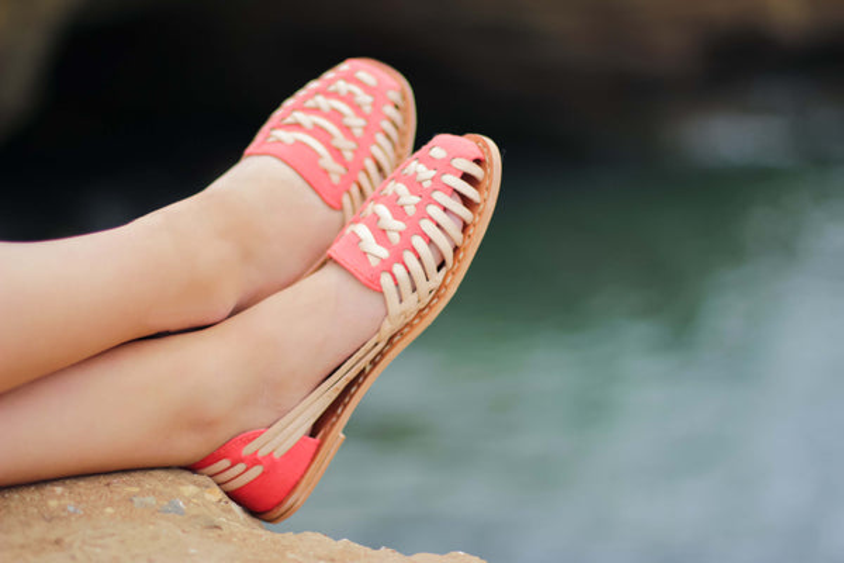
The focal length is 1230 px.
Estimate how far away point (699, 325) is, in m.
0.931
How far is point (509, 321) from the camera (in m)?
0.967
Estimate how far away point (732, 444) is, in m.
0.771
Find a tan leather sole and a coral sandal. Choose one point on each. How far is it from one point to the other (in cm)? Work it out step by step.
Tan leather sole: pixel (384, 353), depth ≈ 65.1 cm
Coral sandal: pixel (407, 301), depth ≈ 64.8 cm
Gap in the image plane ≈ 3.0 cm
Depth gap = 65.1 − 64.8 = 0.3 cm
Straight-line distance = √(gap in the image plane² + depth gap²) = √(3.0² + 0.3²) = 3.0 cm
